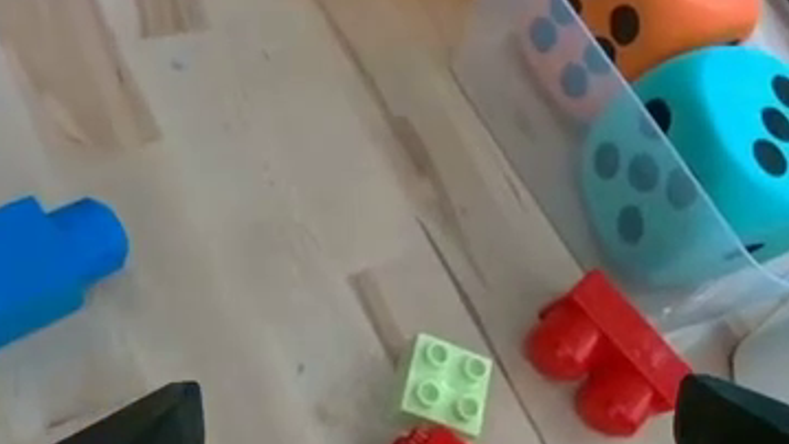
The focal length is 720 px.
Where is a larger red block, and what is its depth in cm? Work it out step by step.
Location: (596, 343)
Opposite edges: (554, 304), (655, 414)
Span in pixels = sqrt((655 - 554)^2 + (414 - 304)^2) = 149 px
Actual span: about 6.0 cm
Depth = focal length * actual span / span in pixels = 720 * 6.0 / 149 = 29.0 cm
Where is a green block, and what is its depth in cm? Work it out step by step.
Location: (449, 370)
Opposite edges: (405, 369), (483, 398)
Span in pixels = sqrt((483 - 405)^2 + (398 - 369)^2) = 83 px
Actual span: about 3.2 cm
Depth = focal length * actual span / span in pixels = 720 * 3.2 / 83 = 27.8 cm
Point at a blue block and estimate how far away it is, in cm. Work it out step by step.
Location: (9, 267)
Opposite edges: (2, 208), (54, 322)
Span in pixels = sqrt((54 - 2)^2 + (322 - 208)^2) = 125 px
Actual span: about 4.0 cm
Depth = focal length * actual span / span in pixels = 720 * 4.0 / 125 = 23.0 cm
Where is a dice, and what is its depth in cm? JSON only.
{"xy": [741, 115], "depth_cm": 28.3}
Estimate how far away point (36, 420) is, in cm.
23.1
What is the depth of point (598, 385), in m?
0.292
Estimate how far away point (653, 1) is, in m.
0.301
